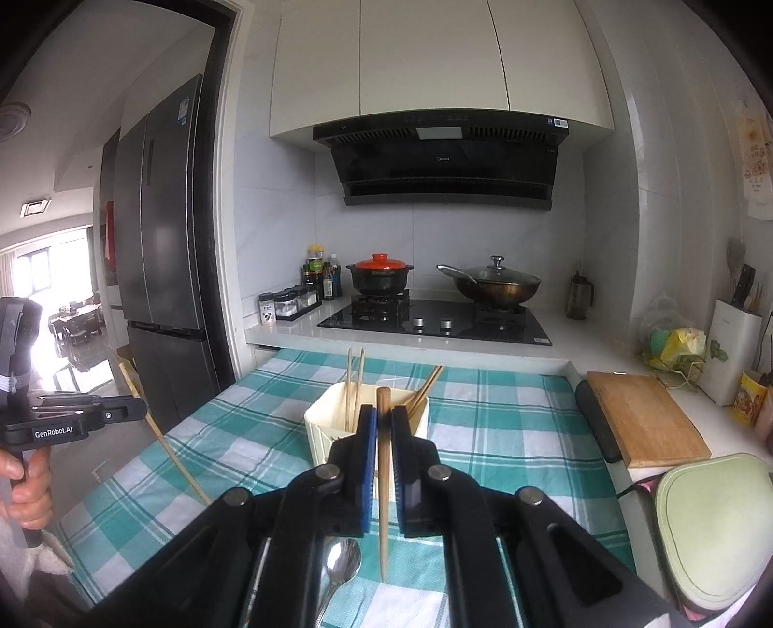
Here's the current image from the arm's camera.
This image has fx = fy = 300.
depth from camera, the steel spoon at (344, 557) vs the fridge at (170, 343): closer
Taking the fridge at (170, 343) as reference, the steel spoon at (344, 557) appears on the right side in the photo.
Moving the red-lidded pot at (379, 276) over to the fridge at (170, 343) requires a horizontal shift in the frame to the left.
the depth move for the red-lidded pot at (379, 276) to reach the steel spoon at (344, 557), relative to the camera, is closer
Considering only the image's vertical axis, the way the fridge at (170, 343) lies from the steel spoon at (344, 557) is up.
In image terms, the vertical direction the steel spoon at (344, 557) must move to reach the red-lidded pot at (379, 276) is up.
